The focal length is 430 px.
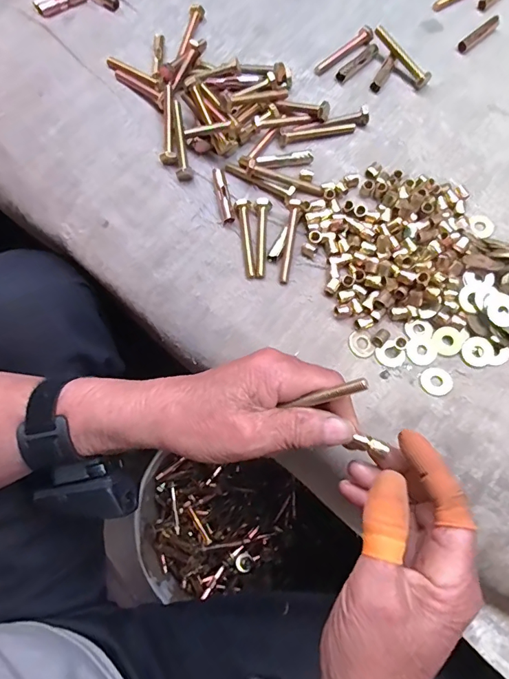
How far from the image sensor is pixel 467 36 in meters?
0.403

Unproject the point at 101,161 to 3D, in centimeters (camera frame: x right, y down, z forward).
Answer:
(-12.9, -15.0, 36.1)

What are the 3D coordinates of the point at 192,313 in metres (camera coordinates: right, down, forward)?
(-0.048, -0.020, 0.332)

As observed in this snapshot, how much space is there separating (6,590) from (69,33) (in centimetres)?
49.8

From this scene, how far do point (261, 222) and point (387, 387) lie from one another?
0.163m

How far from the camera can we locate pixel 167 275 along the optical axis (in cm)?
33.6

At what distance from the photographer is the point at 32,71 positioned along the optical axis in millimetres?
391

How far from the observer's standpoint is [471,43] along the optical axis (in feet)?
1.317

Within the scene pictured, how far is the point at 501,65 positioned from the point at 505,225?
0.168 meters

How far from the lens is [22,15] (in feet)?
1.372

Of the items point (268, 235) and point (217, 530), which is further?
point (217, 530)

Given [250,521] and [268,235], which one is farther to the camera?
[250,521]

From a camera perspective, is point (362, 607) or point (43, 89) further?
point (43, 89)

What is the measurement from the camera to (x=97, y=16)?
423 mm

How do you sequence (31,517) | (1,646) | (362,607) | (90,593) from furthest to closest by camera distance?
(90,593)
(31,517)
(1,646)
(362,607)

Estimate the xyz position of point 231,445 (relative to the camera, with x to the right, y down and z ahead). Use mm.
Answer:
(-13, 58, 233)

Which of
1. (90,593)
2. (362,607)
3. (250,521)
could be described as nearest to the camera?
(362,607)

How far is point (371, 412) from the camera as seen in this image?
298mm

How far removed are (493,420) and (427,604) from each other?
141mm

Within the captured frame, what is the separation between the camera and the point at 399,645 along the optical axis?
198 mm

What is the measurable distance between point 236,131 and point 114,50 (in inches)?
6.47

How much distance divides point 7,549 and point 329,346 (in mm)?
299

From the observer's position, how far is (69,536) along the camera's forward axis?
38.6cm
